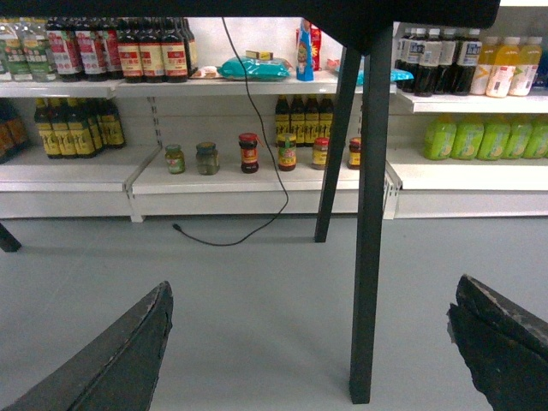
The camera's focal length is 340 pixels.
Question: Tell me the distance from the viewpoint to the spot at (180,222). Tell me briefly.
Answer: 4 feet or so.

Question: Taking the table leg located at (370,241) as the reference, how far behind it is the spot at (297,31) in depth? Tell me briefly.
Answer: 2 feet more distance.

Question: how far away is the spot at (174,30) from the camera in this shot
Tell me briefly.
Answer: It's 4 feet away.

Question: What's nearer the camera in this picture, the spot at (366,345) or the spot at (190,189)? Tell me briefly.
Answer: Looks like the spot at (366,345).

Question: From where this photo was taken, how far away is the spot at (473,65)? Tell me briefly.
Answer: It's 4 feet away.

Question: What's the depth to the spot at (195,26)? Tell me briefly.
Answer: Roughly 4 feet from the viewpoint.

